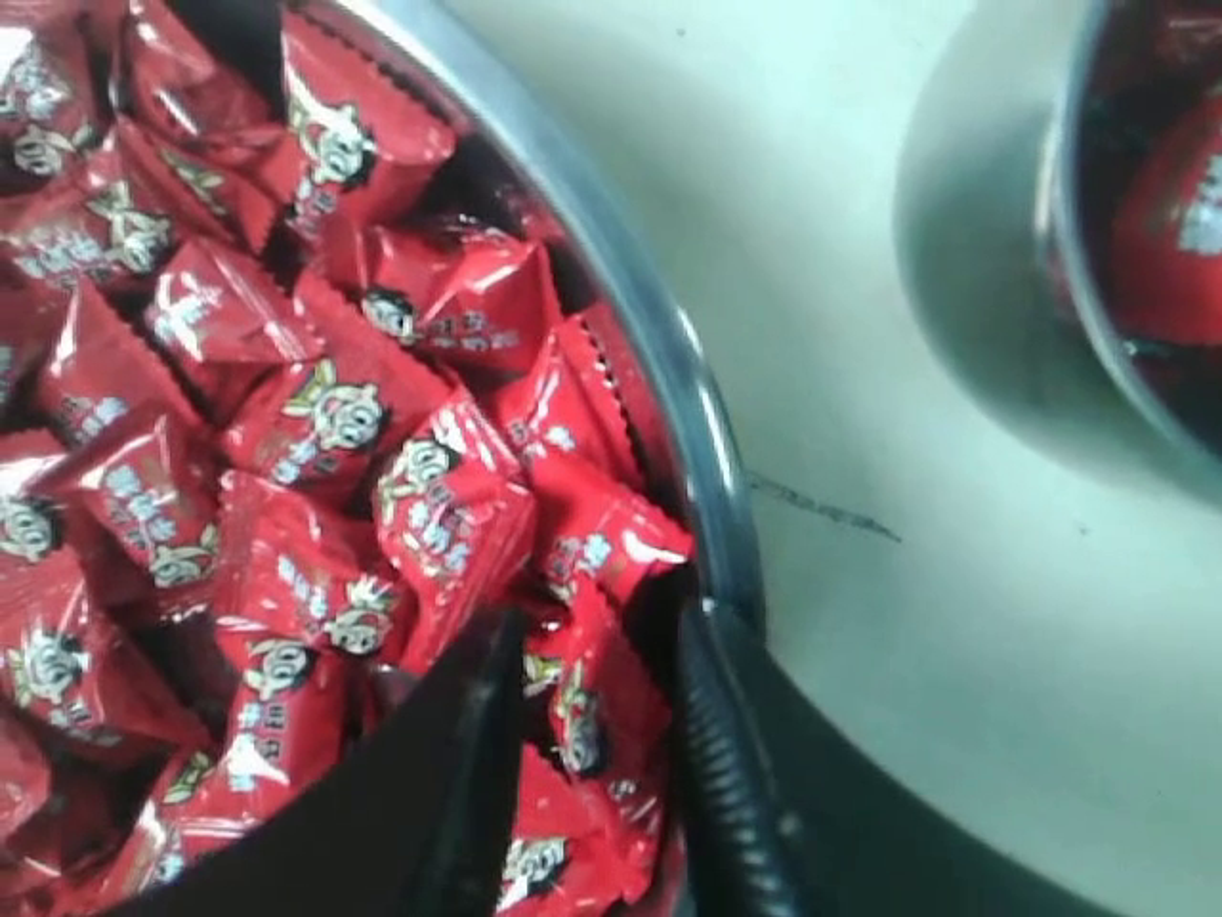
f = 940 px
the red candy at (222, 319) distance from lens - 15 centimeters
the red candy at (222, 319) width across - 2 centimeters
